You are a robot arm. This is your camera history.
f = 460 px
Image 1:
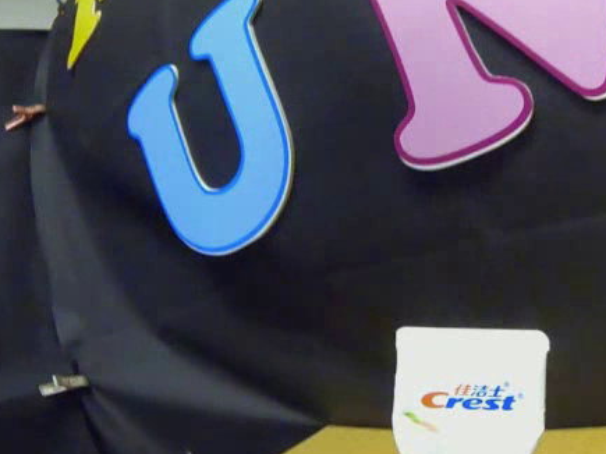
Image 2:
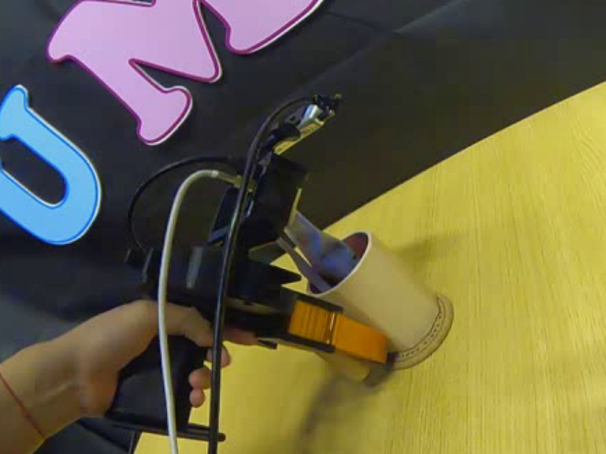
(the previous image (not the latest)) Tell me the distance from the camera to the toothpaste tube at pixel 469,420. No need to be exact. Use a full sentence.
Relative to the camera, the toothpaste tube at pixel 469,420 sits at a depth of 11 centimeters.
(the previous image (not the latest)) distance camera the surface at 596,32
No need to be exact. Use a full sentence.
Measured from the camera, the surface at 596,32 is 24 centimeters away.
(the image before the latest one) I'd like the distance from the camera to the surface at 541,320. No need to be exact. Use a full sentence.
Looking through the camera, the surface at 541,320 is about 33 centimeters away.
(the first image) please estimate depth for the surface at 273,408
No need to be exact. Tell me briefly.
The surface at 273,408 is at a depth of 64 centimeters.
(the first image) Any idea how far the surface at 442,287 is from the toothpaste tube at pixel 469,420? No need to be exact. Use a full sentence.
The Euclidean distance from the surface at 442,287 to the toothpaste tube at pixel 469,420 measures 29 centimeters.
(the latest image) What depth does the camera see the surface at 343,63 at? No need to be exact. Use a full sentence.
The distance from the camera to the surface at 343,63 is 56 centimeters.
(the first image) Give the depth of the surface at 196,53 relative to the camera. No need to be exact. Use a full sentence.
Along the camera's viewing axis, the surface at 196,53 is 55 centimeters out.
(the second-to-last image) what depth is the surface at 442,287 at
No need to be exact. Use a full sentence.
The estimated depth of the surface at 442,287 from the camera is 39 centimeters.
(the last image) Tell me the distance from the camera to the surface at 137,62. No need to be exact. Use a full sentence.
The distance from the camera to the surface at 137,62 comes out to 60 centimeters.
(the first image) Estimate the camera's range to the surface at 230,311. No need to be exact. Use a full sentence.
Relative to the camera, the surface at 230,311 sits at a depth of 62 centimeters.
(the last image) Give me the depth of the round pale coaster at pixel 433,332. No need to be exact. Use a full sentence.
Along the camera's viewing axis, the round pale coaster at pixel 433,332 is 36 centimeters out.
